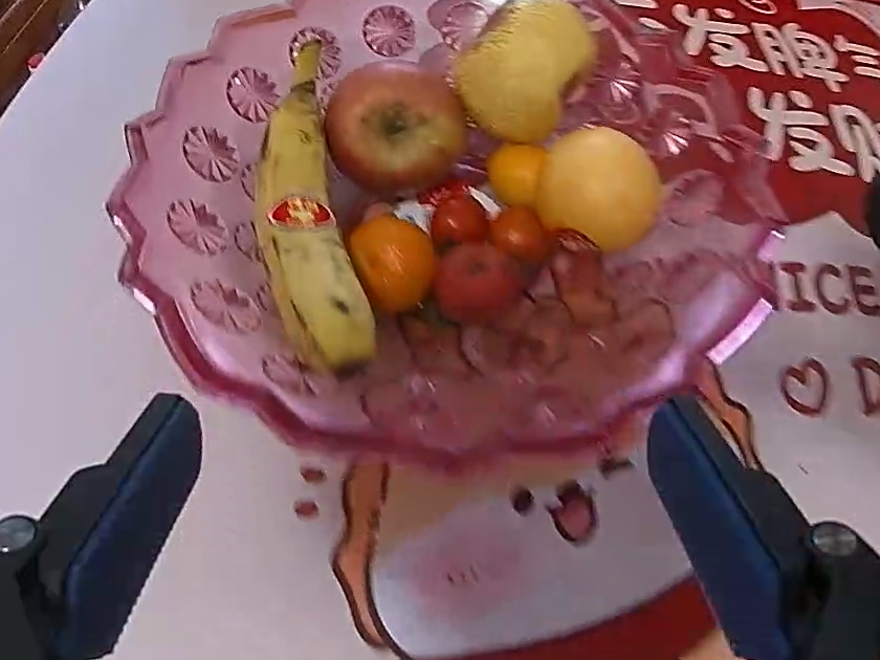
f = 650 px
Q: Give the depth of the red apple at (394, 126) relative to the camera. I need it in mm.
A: 277 millimeters from the camera.
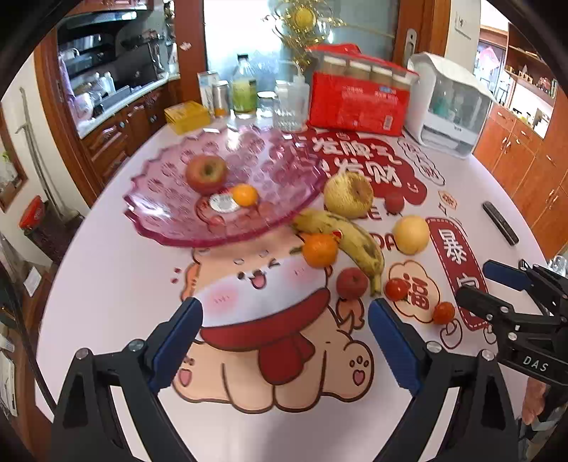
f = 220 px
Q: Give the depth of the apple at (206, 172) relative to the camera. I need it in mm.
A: 291 millimeters from the camera.
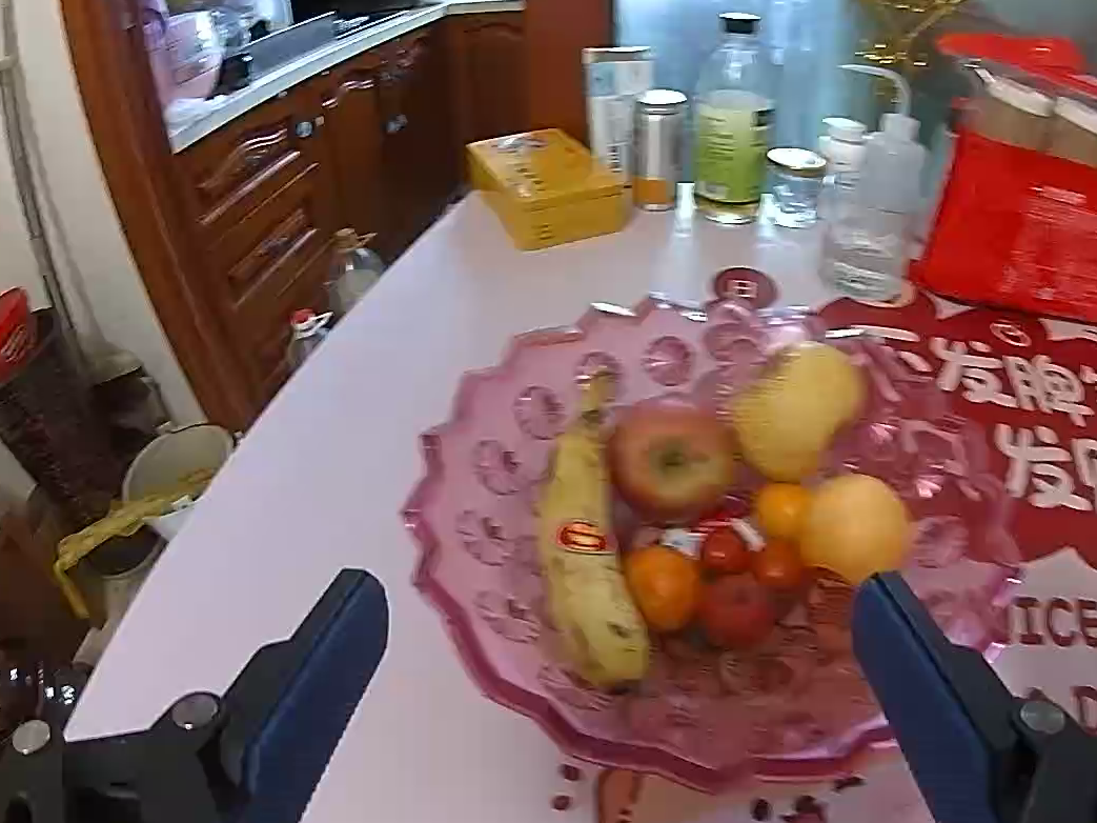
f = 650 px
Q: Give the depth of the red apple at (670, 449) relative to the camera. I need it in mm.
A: 302 millimeters from the camera.
